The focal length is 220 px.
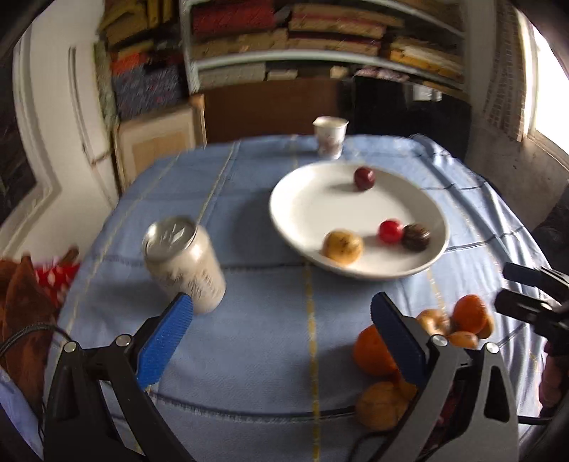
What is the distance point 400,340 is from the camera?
0.246 feet

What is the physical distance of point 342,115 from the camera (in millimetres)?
1116

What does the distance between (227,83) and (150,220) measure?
3.660ft

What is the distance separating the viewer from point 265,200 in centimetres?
35.7

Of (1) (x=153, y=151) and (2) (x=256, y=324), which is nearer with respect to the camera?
(2) (x=256, y=324)

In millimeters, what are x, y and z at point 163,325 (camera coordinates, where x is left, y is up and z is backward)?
(51, -39, -79)

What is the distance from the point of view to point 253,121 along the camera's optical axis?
1.133 metres

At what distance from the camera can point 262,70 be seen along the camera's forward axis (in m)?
1.005

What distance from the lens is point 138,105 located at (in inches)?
40.90

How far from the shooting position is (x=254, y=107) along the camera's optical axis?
108.9cm

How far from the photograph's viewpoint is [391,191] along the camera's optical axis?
34.3 cm

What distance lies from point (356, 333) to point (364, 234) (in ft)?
0.454

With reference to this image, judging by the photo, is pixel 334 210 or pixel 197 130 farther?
pixel 197 130

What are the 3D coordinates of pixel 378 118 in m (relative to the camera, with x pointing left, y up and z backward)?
(-0.567, 0.678, -1.054)

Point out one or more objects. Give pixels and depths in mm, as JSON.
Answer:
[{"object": "white drink can", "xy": [185, 263], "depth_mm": 162}]

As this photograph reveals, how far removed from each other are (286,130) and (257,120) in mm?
180

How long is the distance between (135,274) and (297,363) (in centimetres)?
23.3

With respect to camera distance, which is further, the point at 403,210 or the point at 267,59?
the point at 267,59
